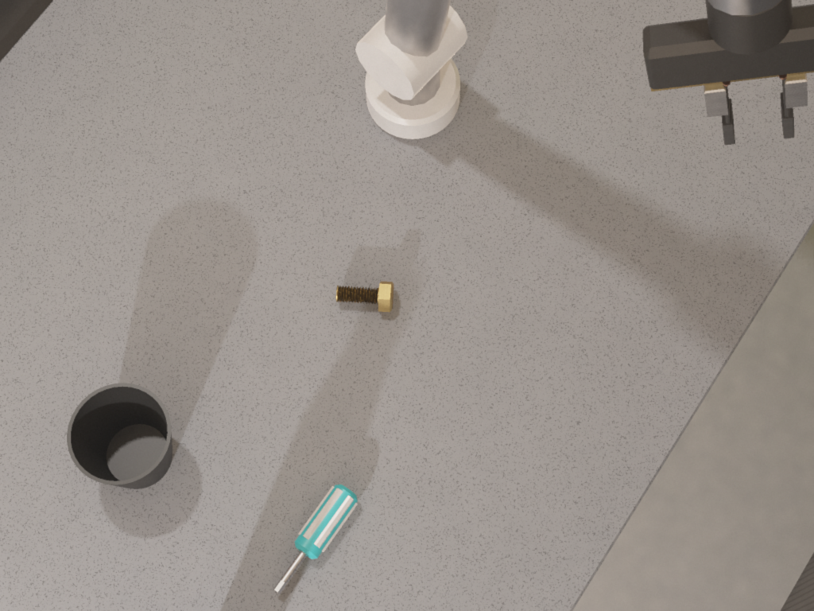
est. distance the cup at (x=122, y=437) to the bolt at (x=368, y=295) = 24.7 cm.
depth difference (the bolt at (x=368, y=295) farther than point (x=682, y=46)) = 38.5 cm.
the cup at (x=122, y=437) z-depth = 117.6 cm.
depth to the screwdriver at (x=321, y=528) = 112.6 cm.
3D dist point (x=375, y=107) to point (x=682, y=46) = 47.3 cm.
